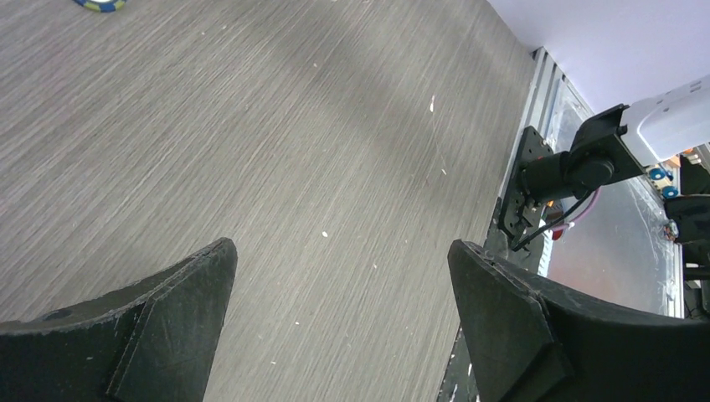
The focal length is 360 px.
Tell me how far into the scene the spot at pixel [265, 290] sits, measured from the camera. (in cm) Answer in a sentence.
From the lens, the spot at pixel [265, 290] is about 29.1 centimeters away.

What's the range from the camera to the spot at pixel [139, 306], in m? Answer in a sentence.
The z-distance from the camera to the spot at pixel [139, 306] is 0.079 meters.

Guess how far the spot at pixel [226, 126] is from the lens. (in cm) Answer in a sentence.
The spot at pixel [226, 126] lies at roughly 30.4 centimeters from the camera.

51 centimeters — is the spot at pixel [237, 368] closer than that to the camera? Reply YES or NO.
YES

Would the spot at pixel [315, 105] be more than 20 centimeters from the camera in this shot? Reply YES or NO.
YES

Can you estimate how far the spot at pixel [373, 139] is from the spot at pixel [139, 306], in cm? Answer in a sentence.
As the crow flies, the spot at pixel [139, 306] to the spot at pixel [373, 139] is 33.1 centimeters.

